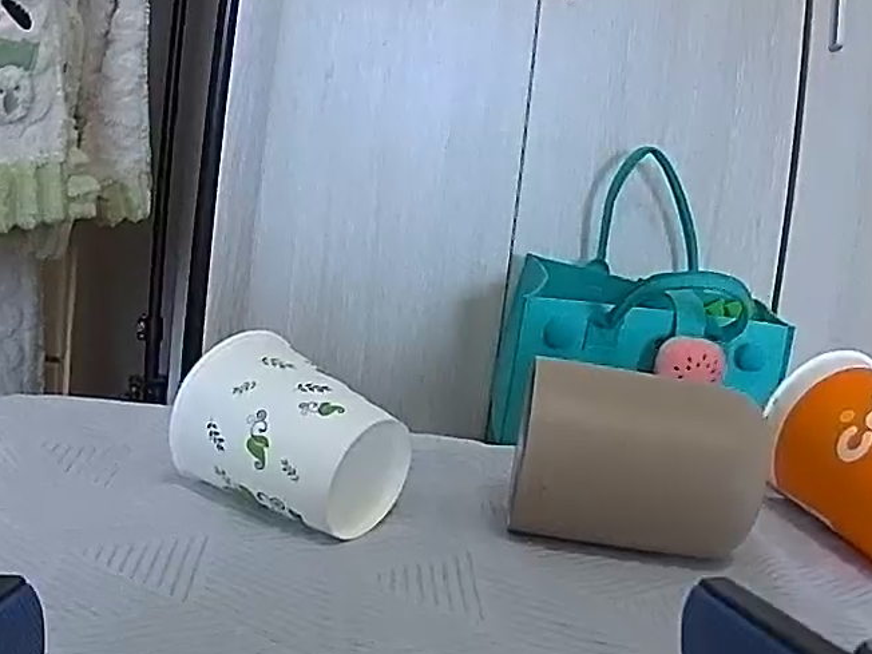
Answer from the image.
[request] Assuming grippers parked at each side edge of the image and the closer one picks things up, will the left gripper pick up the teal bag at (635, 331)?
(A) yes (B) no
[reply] B
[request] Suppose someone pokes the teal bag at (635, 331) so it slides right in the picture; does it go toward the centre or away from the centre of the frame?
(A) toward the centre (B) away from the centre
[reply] B
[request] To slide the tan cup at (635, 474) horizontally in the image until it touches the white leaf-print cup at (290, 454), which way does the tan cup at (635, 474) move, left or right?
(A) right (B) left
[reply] B
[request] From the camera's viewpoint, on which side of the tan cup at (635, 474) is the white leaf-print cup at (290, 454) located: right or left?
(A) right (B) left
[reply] B
